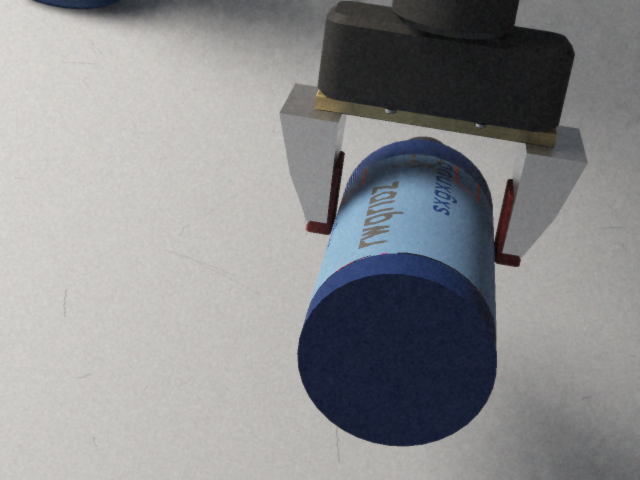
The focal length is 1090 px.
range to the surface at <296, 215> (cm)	62.3
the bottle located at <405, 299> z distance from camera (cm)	34.8
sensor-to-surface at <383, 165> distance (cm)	44.0
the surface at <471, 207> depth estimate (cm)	41.6
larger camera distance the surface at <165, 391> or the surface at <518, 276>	surface at <518, 276>
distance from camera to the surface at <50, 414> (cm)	47.1
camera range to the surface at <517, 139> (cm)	40.7
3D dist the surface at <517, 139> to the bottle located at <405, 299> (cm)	9.5
